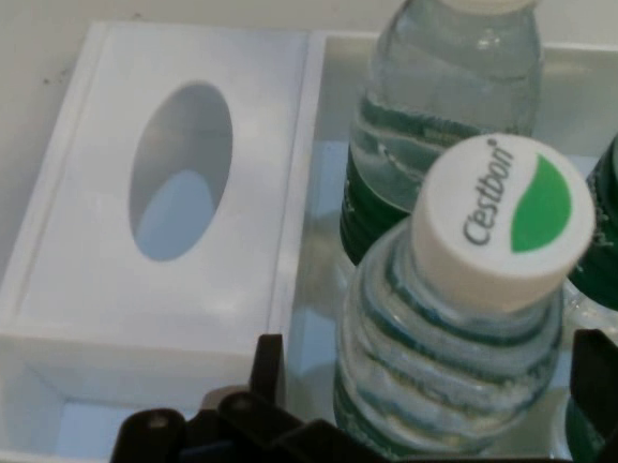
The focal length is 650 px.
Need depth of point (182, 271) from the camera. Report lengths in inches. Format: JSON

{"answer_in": 9.3}

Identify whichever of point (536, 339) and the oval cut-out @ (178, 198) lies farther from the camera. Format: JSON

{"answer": "oval cut-out @ (178, 198)"}

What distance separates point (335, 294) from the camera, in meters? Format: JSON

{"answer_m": 0.312}

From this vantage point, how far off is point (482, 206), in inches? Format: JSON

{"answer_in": 4.7}

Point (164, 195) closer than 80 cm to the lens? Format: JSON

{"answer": true}

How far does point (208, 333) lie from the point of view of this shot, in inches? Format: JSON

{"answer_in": 8.8}

